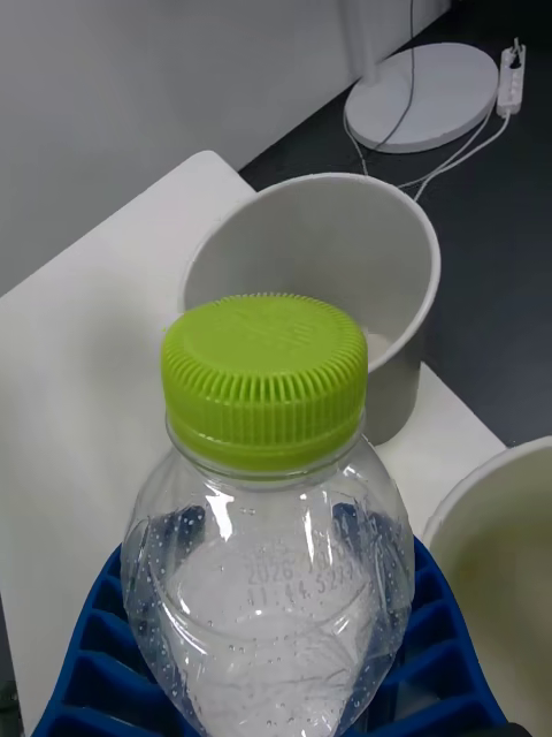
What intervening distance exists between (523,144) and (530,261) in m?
0.530

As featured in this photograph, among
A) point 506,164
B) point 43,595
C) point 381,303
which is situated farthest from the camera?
point 506,164

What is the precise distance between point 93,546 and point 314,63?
1997 millimetres

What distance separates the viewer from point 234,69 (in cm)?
166.2

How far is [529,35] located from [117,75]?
1628 mm

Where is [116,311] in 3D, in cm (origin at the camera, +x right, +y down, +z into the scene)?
(-25.6, -10.1, 74.9)

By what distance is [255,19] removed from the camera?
1.578 meters

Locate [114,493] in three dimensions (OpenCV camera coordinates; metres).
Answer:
(-0.206, 0.159, 0.593)

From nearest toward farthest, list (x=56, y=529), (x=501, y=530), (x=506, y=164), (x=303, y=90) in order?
(x=501, y=530)
(x=56, y=529)
(x=506, y=164)
(x=303, y=90)

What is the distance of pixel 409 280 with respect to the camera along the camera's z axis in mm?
410

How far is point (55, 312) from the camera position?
2.620 ft

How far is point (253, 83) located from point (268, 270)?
1.638 m

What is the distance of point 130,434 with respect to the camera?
2.057 ft

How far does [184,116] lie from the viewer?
1.674 meters

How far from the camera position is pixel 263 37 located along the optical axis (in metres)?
1.639

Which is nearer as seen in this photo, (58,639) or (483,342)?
(58,639)

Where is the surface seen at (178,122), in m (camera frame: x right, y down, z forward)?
(-0.345, -0.933, 1.676)

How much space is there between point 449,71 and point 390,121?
1.072 feet

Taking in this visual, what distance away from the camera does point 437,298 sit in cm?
139.8

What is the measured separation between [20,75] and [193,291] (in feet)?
4.594

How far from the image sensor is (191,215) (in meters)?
0.793

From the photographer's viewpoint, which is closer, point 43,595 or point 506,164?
point 43,595

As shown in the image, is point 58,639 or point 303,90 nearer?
point 58,639
